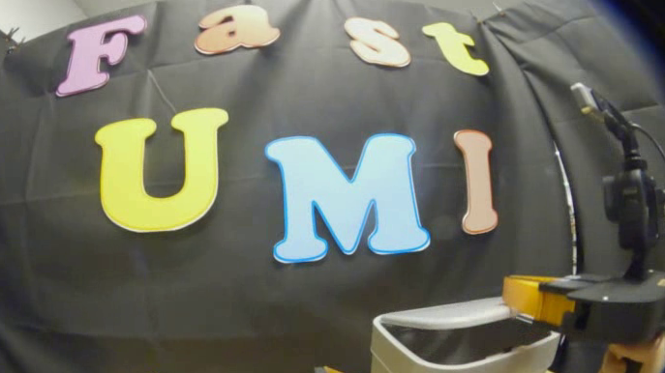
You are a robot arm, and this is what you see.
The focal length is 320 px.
Seen from the camera, which is farther off, the spot at pixel column 408, row 301 or the spot at pixel column 399, row 131?
The spot at pixel column 399, row 131
What's the range from the camera to the spot at pixel column 80, row 121?
67.3 cm
depth of the spot at pixel column 74, row 138
65.2 cm
Checking: how far is the spot at pixel column 29, row 126 from my camera right now?
62.1 cm
